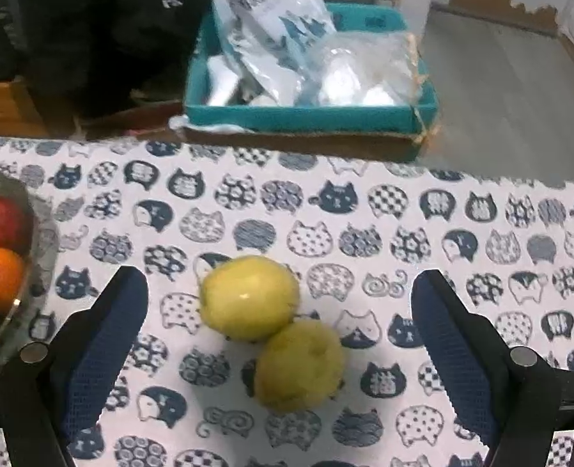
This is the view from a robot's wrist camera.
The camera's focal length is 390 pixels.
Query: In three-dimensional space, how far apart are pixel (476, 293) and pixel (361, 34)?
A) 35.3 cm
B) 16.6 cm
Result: A) 35.3 cm
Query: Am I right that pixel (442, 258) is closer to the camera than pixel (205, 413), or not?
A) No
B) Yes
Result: A) No
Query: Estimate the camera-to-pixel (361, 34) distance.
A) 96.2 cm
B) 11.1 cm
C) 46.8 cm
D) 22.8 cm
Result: C) 46.8 cm
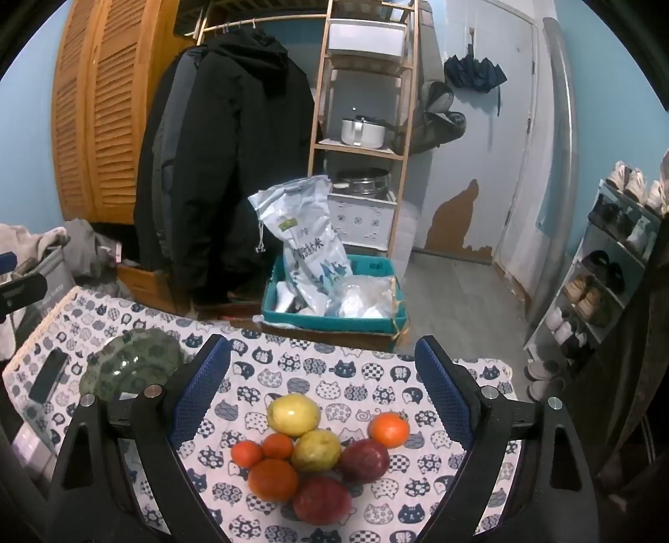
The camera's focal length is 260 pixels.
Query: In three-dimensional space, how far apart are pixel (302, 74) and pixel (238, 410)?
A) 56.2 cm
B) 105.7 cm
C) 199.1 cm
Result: B) 105.7 cm
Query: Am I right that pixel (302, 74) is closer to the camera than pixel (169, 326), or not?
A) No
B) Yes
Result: A) No
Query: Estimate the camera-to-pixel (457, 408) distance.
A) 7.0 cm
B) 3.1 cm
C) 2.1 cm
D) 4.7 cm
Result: A) 7.0 cm
